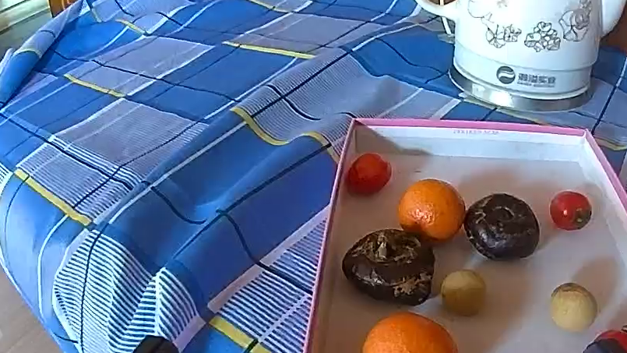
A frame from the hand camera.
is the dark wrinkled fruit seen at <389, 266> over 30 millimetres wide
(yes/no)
Yes
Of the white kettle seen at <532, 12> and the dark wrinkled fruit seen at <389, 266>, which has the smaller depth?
dark wrinkled fruit
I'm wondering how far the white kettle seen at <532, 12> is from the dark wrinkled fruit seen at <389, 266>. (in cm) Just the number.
27.6
